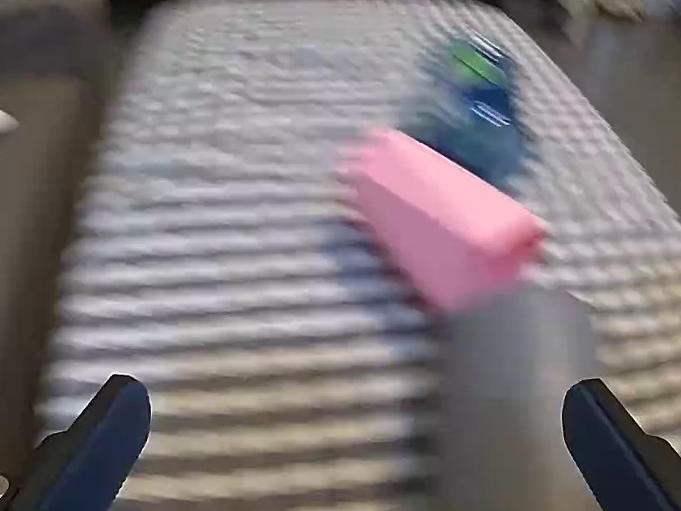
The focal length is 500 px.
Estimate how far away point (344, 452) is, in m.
0.199
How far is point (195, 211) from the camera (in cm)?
28.1
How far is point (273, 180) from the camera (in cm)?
30.5
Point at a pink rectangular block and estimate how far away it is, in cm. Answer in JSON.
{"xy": [462, 241], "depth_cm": 21.1}
